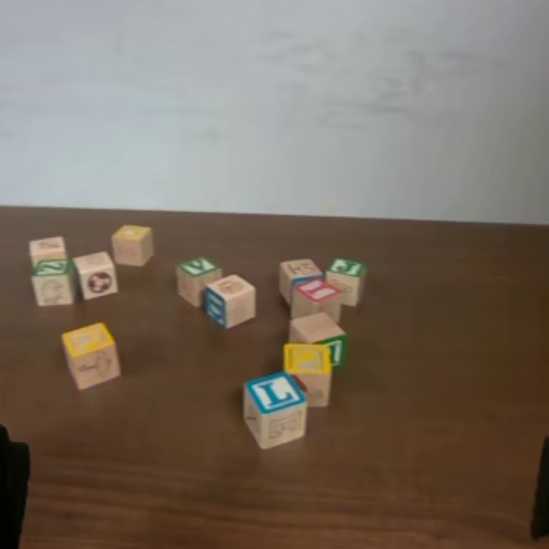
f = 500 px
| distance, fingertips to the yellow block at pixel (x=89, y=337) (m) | 0.282 |
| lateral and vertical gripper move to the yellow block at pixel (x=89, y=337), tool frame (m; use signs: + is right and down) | (-0.120, 0.116) |
